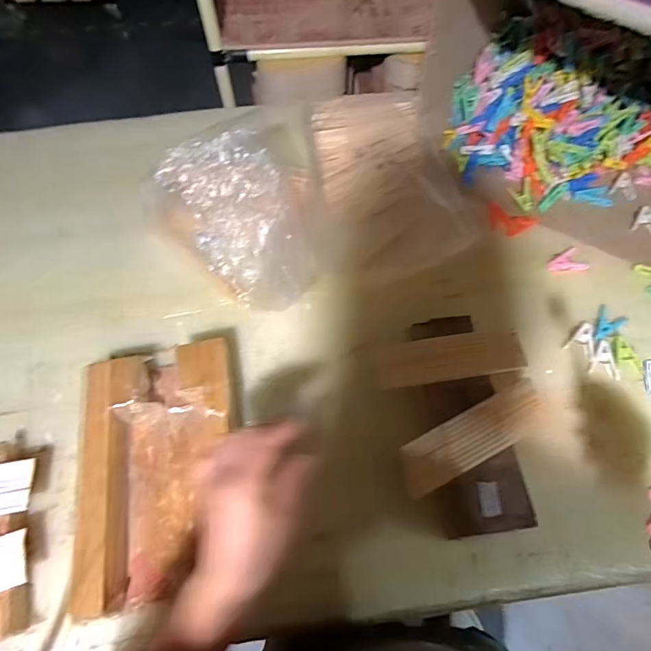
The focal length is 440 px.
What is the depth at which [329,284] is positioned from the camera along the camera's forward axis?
2.066 ft

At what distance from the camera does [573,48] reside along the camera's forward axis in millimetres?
726

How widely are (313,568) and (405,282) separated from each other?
0.393 m

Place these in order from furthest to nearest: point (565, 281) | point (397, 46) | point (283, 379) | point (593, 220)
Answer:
point (397, 46)
point (593, 220)
point (565, 281)
point (283, 379)

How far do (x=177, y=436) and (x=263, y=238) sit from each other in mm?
290

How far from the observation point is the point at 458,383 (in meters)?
0.506

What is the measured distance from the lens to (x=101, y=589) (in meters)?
0.429

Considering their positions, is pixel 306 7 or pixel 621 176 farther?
pixel 306 7

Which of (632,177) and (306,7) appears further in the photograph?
(306,7)

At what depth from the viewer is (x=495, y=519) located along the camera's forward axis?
0.451m

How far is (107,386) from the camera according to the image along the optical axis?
0.527 meters

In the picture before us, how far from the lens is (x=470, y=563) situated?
0.481 meters

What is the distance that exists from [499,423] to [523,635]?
98.4cm

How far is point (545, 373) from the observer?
1.921 feet

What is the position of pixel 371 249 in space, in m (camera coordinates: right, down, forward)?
(0.072, -0.118, 0.686)

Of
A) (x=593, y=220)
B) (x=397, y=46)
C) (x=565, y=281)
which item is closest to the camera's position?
(x=565, y=281)

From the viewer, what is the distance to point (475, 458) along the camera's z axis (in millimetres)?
470

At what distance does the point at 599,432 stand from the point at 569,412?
40 mm

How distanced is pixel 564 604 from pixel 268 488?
115.9cm

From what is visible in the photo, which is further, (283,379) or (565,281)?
(565,281)

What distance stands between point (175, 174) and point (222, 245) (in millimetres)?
109

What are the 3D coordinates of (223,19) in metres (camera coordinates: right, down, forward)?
(-0.217, -0.648, 0.938)

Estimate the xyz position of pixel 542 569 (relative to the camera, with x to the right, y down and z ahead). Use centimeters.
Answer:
(23.5, 26.4, 48.0)
